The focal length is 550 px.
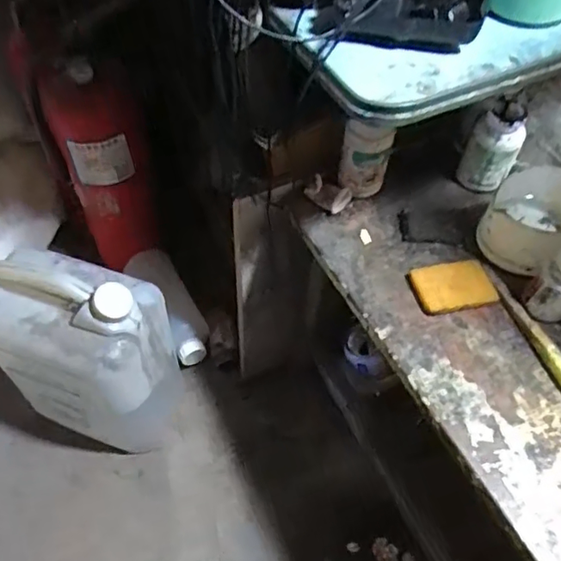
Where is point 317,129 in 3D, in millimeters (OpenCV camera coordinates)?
(36, -157, 604)

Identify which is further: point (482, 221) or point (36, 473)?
point (36, 473)

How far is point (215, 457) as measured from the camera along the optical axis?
807 mm

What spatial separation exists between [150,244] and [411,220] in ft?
1.640

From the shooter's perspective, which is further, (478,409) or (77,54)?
(77,54)

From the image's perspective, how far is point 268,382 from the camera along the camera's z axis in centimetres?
89.0

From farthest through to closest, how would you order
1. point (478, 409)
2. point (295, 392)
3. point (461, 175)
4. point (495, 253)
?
point (295, 392) → point (461, 175) → point (495, 253) → point (478, 409)

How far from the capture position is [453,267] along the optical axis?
0.573 meters

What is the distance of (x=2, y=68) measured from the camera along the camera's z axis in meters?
0.786

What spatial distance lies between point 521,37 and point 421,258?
0.207m

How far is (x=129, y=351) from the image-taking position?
0.629 m

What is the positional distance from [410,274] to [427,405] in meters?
0.139

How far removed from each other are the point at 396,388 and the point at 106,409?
446 millimetres

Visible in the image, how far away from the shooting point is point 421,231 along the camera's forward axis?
60.2 centimetres

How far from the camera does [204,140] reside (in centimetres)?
76.8

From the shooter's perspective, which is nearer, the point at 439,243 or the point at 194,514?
the point at 439,243

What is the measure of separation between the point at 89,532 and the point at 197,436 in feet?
0.710

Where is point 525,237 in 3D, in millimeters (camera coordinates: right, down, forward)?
(226, -37, 550)

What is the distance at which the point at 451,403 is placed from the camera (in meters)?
0.487

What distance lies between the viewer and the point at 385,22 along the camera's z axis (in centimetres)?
45.5

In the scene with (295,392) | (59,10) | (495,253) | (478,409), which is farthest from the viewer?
(295,392)

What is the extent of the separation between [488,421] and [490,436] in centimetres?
1.4

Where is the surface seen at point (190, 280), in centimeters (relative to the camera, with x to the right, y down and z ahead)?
(-16.5, 0.1, 98.9)
